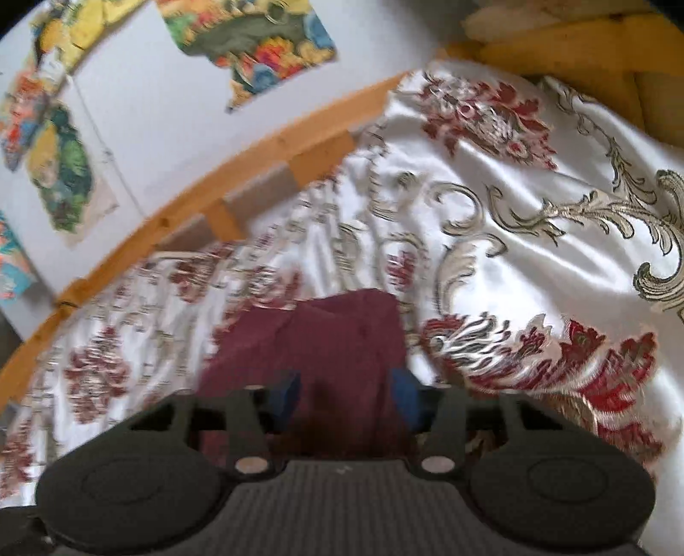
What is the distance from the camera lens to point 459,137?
0.237m

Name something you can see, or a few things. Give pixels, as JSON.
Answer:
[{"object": "garment", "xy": [342, 337]}]

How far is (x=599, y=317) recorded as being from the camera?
0.126m

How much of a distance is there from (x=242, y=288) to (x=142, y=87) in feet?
1.718

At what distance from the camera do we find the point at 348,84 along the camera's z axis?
1.593 feet

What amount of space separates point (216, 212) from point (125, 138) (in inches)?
12.24

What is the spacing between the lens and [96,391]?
1.314 ft

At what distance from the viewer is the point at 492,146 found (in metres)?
0.247

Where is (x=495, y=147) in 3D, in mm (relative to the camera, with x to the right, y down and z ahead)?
(138, -137, 246)

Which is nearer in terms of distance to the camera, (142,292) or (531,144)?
(531,144)

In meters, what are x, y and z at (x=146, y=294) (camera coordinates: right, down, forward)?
(-0.389, -0.004, 0.530)

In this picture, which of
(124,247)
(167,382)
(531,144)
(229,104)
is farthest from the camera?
(124,247)

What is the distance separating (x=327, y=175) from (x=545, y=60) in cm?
37.9

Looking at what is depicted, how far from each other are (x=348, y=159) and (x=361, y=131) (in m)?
0.102

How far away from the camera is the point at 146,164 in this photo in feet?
1.783

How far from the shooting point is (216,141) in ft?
1.747

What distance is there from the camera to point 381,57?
1.496 ft
